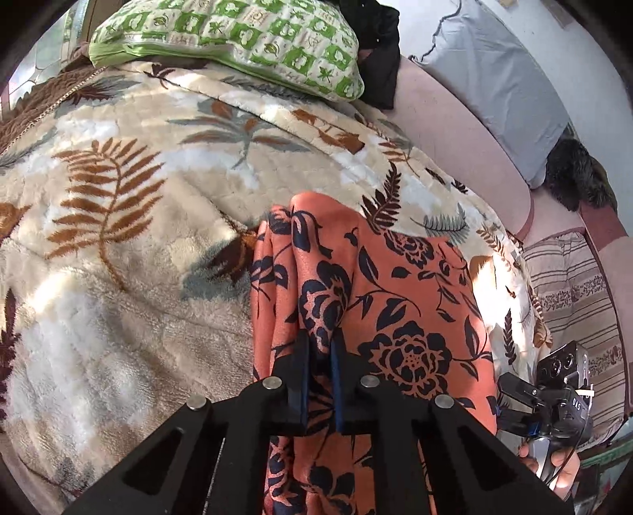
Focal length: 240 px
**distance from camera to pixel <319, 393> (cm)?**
Its depth is about 10.6 centimeters.

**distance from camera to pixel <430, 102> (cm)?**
Estimated at 40.8 centimeters.

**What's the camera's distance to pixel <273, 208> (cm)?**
The camera is 17.3 centimeters from pixel <273, 208>.

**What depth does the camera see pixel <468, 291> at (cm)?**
Roughly 21.7 centimeters from the viewpoint.

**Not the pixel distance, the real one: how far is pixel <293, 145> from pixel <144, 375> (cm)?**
It comes to 28.4 centimeters.

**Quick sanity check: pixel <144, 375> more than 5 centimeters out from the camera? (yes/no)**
Yes.

